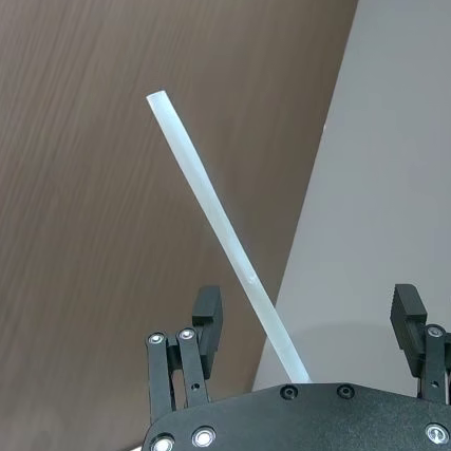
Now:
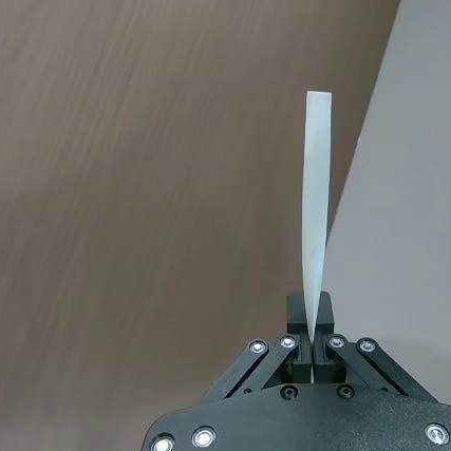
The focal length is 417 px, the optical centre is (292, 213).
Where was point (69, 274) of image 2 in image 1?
[31, 265]
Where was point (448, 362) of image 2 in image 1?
hidden
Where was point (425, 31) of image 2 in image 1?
[386, 19]
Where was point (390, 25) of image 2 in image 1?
[352, 14]
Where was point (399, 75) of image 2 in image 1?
[362, 63]
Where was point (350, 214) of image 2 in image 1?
[317, 201]
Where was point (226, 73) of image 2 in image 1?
[186, 62]
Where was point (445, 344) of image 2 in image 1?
hidden
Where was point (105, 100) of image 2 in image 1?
[61, 90]
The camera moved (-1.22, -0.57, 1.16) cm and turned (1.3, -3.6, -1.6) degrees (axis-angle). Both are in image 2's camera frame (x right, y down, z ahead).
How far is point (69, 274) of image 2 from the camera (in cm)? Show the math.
In image 1: (31, 265)
Lens distortion: small
With the camera's turn undone = (31, 265) rotated by (-1.3, 3.6, 1.6) degrees = (64, 266)
Shift in y = 266 - 274 = -8 px, too small to triangulate
Depth by eye ≈ 39.9 cm
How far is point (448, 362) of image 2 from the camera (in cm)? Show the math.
In image 1: hidden, so can't triangulate
Depth by eye ≈ 73.4 cm
